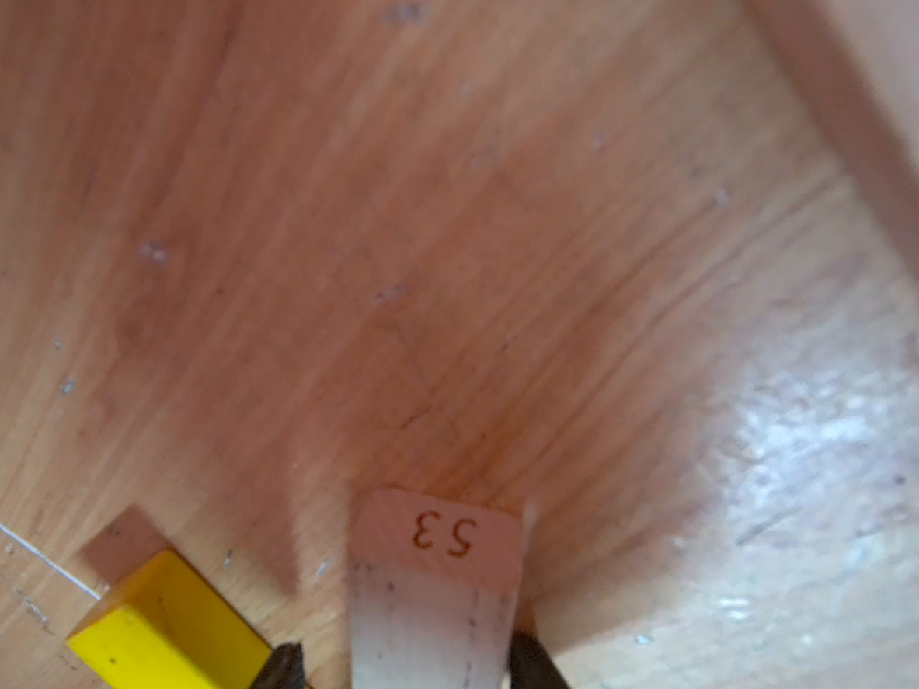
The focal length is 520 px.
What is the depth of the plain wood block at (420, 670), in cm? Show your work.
Real size ≈ 2.5 cm
Edges: (352, 659), (500, 684)
Apparent size = sqrt((500 - 352)^2 + (684 - 659)^2) = 150 px
Depth = focal length * real size / apparent size = 520 * 2.5 / 150 = 8.7 cm
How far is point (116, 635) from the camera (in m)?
0.10
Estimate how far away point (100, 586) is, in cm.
12.6
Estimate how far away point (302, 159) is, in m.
0.07
